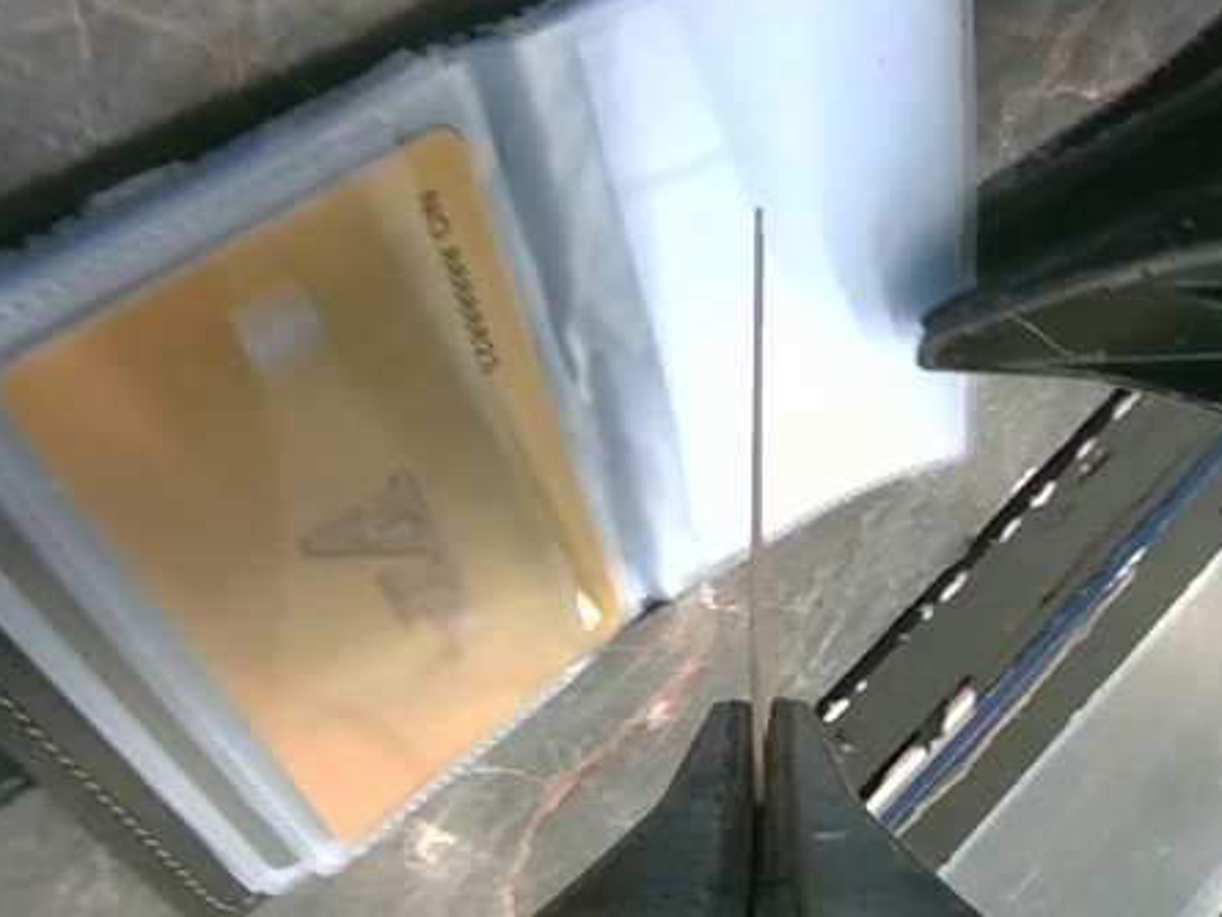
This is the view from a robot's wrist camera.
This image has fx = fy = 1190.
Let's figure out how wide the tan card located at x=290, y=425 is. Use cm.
Something like 5.5 centimetres.

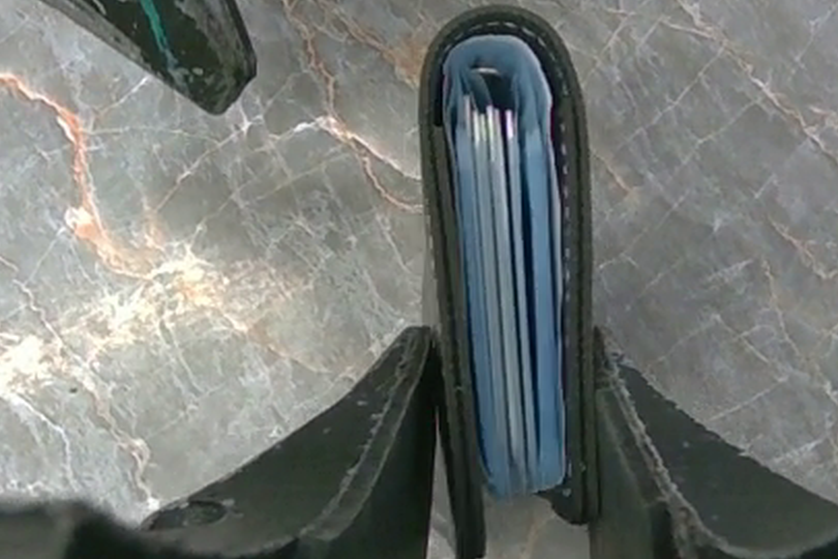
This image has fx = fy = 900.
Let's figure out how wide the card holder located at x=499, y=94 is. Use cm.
Something like 2.4 centimetres.

